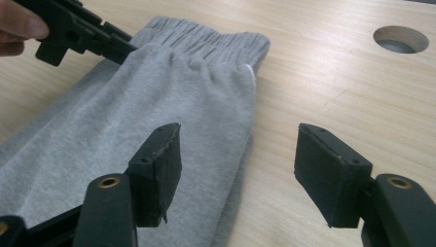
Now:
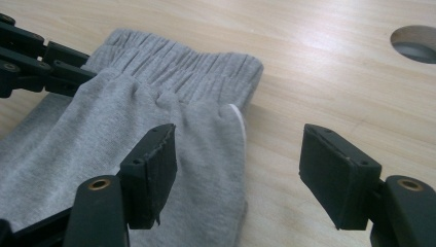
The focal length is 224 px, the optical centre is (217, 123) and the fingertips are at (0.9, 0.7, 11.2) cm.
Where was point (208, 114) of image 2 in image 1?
[229, 70]
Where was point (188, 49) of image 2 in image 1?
[213, 31]
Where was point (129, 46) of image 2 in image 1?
[166, 28]
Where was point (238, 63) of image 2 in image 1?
[251, 38]
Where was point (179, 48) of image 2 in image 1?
[206, 30]
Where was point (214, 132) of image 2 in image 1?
[233, 81]
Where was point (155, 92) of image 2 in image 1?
[188, 58]
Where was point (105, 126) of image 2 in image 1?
[150, 78]
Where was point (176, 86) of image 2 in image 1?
[204, 55]
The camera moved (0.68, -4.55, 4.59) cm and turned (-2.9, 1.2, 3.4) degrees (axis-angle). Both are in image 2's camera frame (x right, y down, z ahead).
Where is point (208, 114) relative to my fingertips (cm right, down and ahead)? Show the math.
Same point in image 1: (229, 70)
Lens distortion: small
Without the rotation = (229, 70) rotated by (2.9, -1.2, -3.4) degrees = (221, 57)
Shift in y = 57 - 114 = -57 px
Pixels from centre = 57 - 123 = -66 px
Depth = (focal length * move down - pixels from centre * move ahead) / shift = (224 * (-4.55) - (-66) * 4.59) / (-57) = (-1019.2 - (-302.94)) / (-57) = -716.26 / (-57) = 12.6 cm
Right of the camera = (x - centre x) * depth / focal length = (208 - 217) * 12.6 / 224 = -0.5 cm
Down from the camera = (y - centre y) * depth / focal length = (114 - 123) * 12.6 / 224 = -0.5 cm
From the fingertips = (right, down, depth) - fingertips = (-0.5, -0.5, 12.6) - (0.9, 0.7, 11.2) = (-1.4, -1.2, 1.4) cm
Between the fingers? no
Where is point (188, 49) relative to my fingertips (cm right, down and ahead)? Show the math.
Same point in image 1: (213, 31)
Lens distortion: small
Without the rotation = (213, 31) rotated by (2.9, -1.2, -3.4) degrees = (202, 18)
Shift in y = 18 - 49 = -31 px
Pixels from centre = 18 - 123 = -105 px
Depth = (focal length * move down - pixels from centre * move ahead) / shift = (224 * (-4.55) - (-105) * 4.59) / (-31) = (-1019.2 - (-481.95)) / (-31) = -537.25 / (-31) = 17.3 cm
Right of the camera = (x - centre x) * depth / focal length = (188 - 217) * 17.3 / 224 = -2.2 cm
Down from the camera = (y - centre y) * depth / focal length = (49 - 123) * 17.3 / 224 = -5.7 cm
From the fingertips = (right, down, depth) - fingertips = (-2.2, -5.7, 17.3) - (0.9, 0.7, 11.2) = (-3.1, -6.4, 6.1) cm
Between the fingers? no
